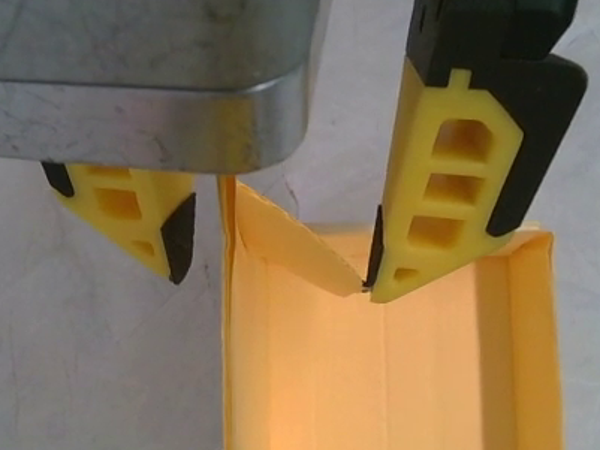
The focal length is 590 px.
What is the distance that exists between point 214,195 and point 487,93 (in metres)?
0.20

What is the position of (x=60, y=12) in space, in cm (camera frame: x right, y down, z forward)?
(-1.8, -1.6, 4.2)

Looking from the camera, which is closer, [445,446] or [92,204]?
[92,204]

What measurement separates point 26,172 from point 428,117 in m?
0.27

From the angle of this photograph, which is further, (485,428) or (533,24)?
(485,428)

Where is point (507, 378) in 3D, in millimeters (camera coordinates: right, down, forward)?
(83, 62, 244)

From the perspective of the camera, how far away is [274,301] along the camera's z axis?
0.26 metres

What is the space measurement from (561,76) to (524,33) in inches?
0.41

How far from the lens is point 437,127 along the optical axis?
4.43 inches

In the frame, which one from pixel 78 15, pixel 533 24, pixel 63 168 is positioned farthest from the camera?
pixel 63 168

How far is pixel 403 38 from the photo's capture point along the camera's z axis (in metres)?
0.30

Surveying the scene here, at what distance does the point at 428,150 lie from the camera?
11.6 cm

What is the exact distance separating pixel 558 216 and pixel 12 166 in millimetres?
275

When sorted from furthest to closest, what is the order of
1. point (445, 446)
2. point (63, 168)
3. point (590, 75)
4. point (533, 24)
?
point (590, 75)
point (445, 446)
point (63, 168)
point (533, 24)

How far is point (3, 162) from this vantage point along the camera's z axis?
31.6 cm

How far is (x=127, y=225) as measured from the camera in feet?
0.45

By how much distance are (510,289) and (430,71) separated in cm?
16.8

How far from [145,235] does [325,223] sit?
0.15 m

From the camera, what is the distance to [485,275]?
0.25 metres

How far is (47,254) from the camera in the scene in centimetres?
29.7

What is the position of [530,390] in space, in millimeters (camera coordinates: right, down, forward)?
(88, 64, 233)

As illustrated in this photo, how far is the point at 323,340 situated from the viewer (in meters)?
0.25
